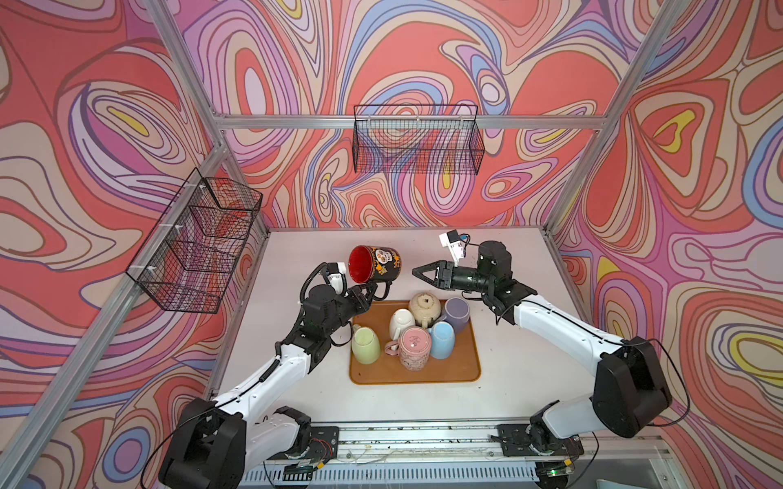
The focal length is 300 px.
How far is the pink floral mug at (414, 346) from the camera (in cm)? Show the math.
Real span: about 11.5 cm
Opposite edges: (399, 361), (429, 331)
Apparent span = sqrt((429 - 399)^2 + (361 - 331)^2) = 42 px
Distance = focal length * real span / apparent span = 300 * 11.5 / 42 = 82.1 cm
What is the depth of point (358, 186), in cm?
112.1
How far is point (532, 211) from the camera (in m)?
1.224
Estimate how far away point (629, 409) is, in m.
0.424
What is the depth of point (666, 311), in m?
0.732
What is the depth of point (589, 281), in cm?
102.5
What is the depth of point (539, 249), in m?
1.185
